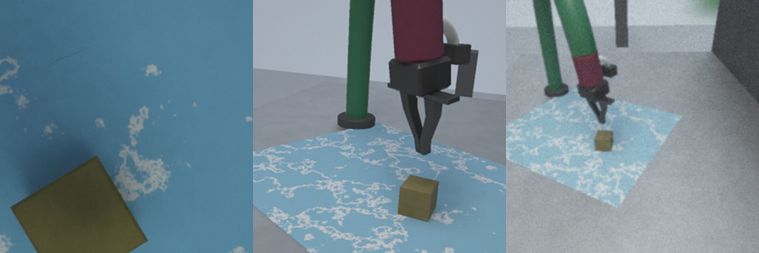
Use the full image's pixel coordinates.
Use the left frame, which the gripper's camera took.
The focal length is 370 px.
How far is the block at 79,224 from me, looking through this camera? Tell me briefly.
0.149 meters.
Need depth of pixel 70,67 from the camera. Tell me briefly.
Maybe 0.196 meters.
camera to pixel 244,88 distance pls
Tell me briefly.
I'd estimate 0.203 meters.
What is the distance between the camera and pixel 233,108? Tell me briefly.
Pixel 233,108 sits about 0.201 meters away.
